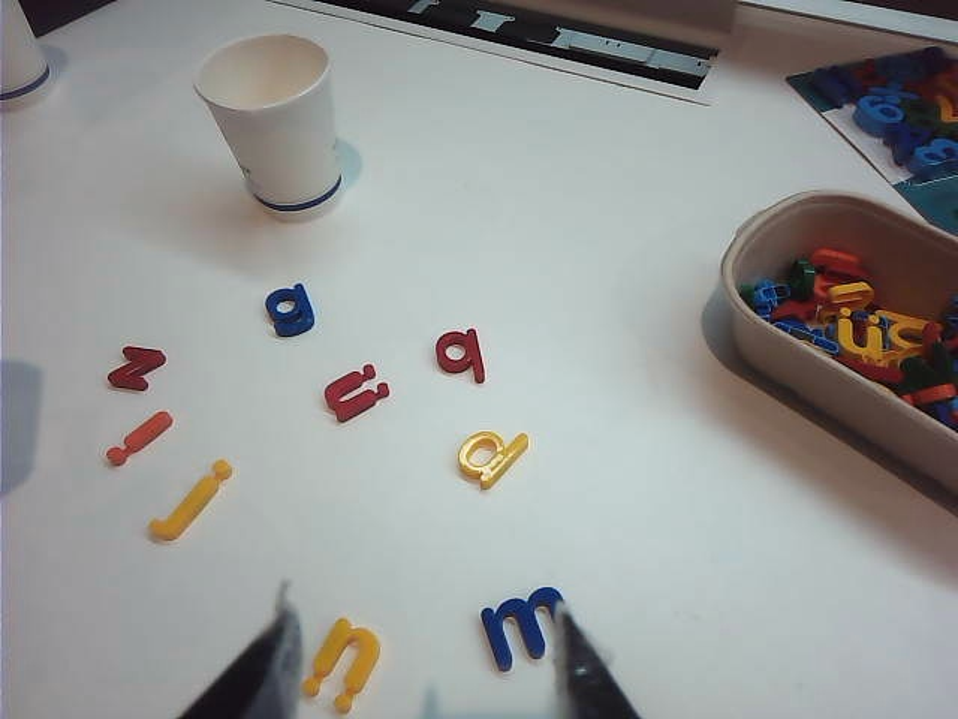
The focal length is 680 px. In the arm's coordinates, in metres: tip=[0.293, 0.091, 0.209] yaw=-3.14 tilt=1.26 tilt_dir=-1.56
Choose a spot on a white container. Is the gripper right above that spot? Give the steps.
White container: pixel (264, 86)
Going straight down, the gripper lands: below the image
Offset right in the image ≈ -0.133 m
Offset up in the image ≈ 0.348 m
Image right, in the arm's axes = (cos(yaw), sin(yaw)) = (cos(-3.14), sin(-3.14)) = (-1.000, -0.002)
Image up, in the arm's axes = (-sin(yaw), cos(yaw)) = (0.002, -1.000)
Move = offset right × image right + offset up × image up = -0.133 × (-1.000, -0.002) + 0.348 × (0.002, -1.000) = (0.134, -0.348) m
Target = tip + move = (0.293, 0.091) + (0.134, -0.348) = (0.427, -0.257) m
Distance to move = √(0.134² + (-0.348)²) = 0.373 m
Lined up (within 0.02 m)? 0.373 ≥ 0.02, so no
